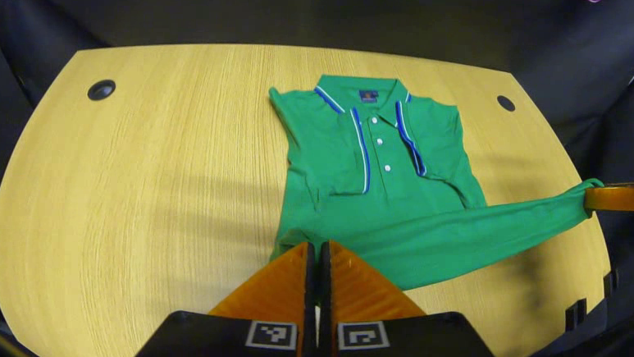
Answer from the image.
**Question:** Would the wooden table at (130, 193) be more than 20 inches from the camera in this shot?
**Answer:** no

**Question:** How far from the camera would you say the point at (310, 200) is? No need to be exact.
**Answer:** ~12 inches

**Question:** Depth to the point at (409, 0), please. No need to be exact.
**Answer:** ~13 inches

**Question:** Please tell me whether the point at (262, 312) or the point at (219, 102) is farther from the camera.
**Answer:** the point at (219, 102)

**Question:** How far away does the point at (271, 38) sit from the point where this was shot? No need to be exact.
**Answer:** ~15 inches

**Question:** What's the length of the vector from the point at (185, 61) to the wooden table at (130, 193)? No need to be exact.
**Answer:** ~11 inches

